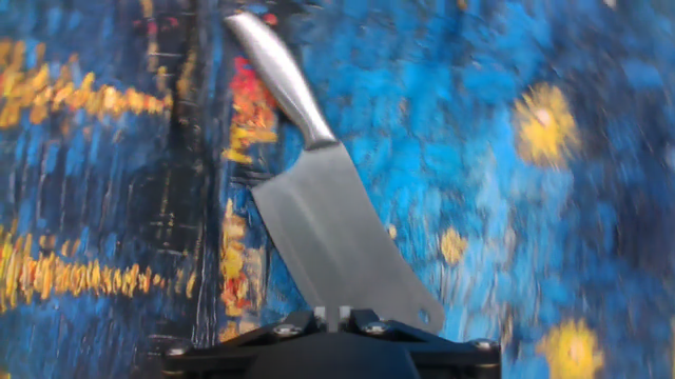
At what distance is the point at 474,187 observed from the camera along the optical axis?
36.5cm

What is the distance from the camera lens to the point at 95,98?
14.77 inches

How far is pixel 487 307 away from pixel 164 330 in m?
0.250

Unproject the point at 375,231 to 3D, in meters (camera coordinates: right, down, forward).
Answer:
(0.027, 0.035, 0.366)

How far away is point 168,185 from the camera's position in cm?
37.3

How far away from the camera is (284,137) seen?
1.213 ft

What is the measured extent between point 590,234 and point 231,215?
274 mm

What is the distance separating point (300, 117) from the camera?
1.190 feet

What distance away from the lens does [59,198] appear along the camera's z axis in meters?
0.377

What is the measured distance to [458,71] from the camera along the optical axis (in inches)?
14.42

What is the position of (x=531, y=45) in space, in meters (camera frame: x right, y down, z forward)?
(0.145, -0.106, 0.366)

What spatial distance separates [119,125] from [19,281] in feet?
0.483

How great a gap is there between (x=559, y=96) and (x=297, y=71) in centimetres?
20.0

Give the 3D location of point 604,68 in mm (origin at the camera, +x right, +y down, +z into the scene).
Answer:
(201, -88, 364)

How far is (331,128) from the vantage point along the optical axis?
368mm

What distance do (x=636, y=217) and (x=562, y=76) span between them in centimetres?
12.0

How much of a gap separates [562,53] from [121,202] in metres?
0.359

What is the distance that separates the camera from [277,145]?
1.213 ft
